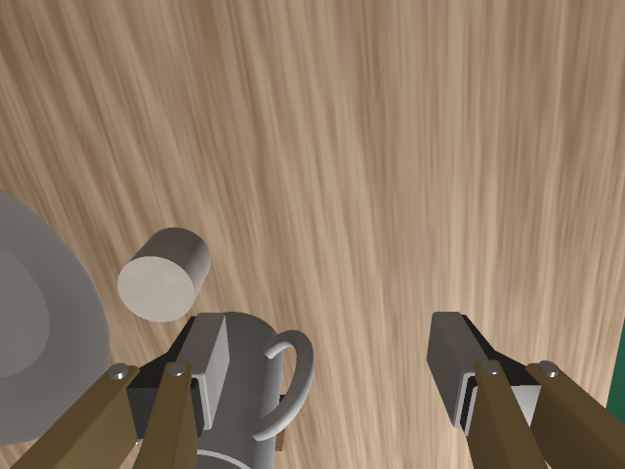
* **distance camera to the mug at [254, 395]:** 22 cm
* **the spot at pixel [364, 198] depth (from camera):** 25 cm
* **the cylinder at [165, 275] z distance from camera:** 22 cm
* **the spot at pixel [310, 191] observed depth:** 25 cm
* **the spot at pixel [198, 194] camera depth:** 25 cm
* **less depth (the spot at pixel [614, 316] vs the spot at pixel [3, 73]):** the spot at pixel [3, 73]
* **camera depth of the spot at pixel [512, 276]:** 27 cm
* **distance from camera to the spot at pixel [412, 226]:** 25 cm
